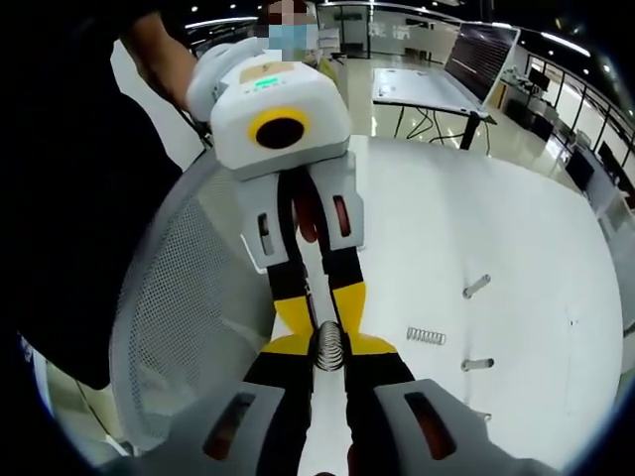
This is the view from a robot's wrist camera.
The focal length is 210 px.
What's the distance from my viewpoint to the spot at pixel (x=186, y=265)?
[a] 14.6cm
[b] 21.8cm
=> b
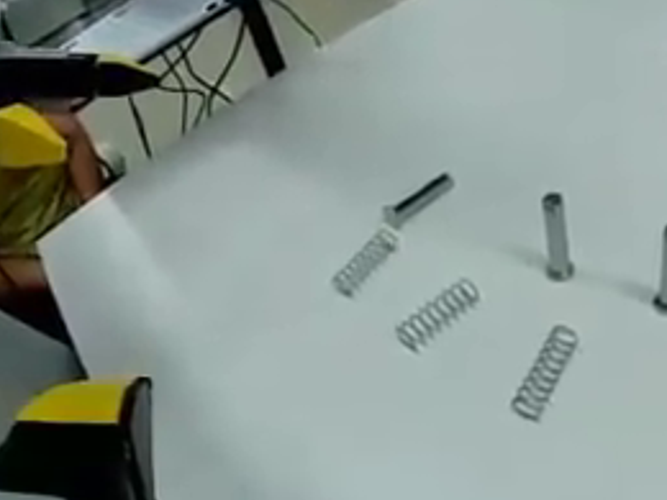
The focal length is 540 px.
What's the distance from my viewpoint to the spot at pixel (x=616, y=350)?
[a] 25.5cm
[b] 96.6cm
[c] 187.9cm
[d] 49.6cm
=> a
